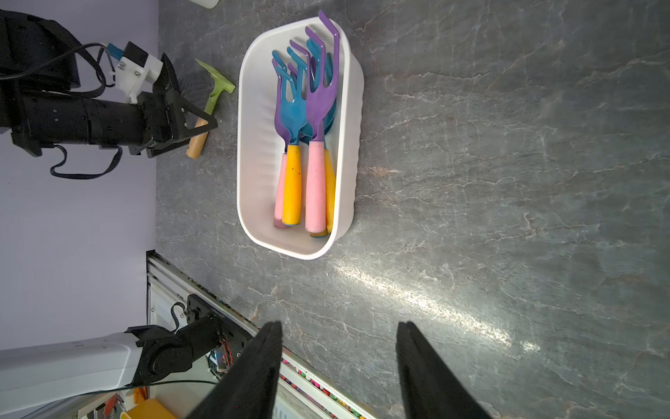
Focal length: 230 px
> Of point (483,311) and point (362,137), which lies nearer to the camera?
Point (483,311)
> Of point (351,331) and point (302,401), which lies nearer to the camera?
Point (351,331)
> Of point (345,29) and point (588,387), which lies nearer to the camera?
Point (588,387)
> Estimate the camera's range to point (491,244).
9.2 inches
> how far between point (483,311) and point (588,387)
3.6 inches
